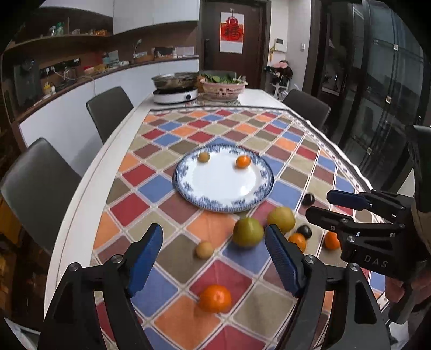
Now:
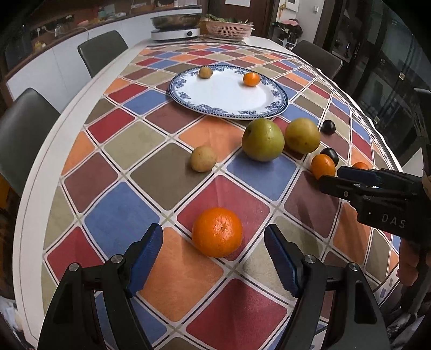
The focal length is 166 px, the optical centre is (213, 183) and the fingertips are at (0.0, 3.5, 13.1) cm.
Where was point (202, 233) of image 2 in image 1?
[206, 298]
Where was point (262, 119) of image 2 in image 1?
[248, 212]
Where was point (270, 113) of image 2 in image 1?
[257, 200]
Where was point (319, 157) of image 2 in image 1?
[293, 236]
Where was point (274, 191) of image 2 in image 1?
[256, 267]
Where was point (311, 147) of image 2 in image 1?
[286, 230]
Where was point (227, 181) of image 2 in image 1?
[222, 263]
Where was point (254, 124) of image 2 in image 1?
[240, 224]
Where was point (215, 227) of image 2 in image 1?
[214, 294]
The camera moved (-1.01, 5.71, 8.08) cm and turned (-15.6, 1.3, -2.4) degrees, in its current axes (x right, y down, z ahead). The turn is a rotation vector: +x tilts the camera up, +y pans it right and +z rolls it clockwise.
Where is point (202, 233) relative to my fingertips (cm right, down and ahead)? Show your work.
Same point in image 1: (206, 298)
Lens distortion: too large to triangulate
Depth ≈ 11.4 cm
Right of the camera = (x - centre x) × depth / focal length = (202 - 213) × 11.4 / 166 = -0.8 cm
Down from the camera = (y - centre y) × depth / focal length = (233 - 183) × 11.4 / 166 = 3.4 cm
Offset = (right, down, depth) - fingertips = (-0.8, 3.4, 11.4) - (0.0, 3.5, 13.1) = (-0.8, -0.1, -1.7) cm
Would the fingertips close on that exact spot? yes
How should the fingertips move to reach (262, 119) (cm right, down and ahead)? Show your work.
Same point in image 1: (248, 212)
Lens distortion: too large to triangulate
Depth ≈ 16.2 cm
Right of the camera ≈ 5.2 cm
Down from the camera ≈ -6.8 cm
Offset = (right, down, depth) - fingertips = (5.2, -6.8, 16.2) - (0.0, 3.5, 13.1) = (5.2, -10.3, 3.1) cm
Would the fingertips close on that exact spot? no
